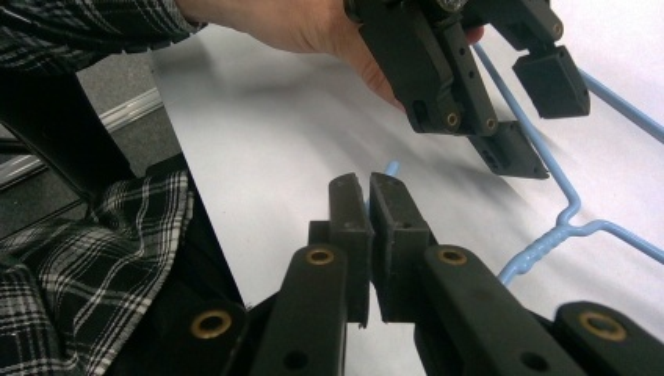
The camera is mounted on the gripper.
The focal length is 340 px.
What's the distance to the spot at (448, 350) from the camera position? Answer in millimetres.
62 millimetres
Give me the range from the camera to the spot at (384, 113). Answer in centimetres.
21.8 centimetres
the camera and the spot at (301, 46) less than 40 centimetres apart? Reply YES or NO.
YES
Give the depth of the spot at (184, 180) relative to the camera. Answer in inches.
10.9 inches
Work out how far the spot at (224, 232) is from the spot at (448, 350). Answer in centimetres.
15.6 centimetres
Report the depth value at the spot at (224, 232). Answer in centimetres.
19.5 centimetres
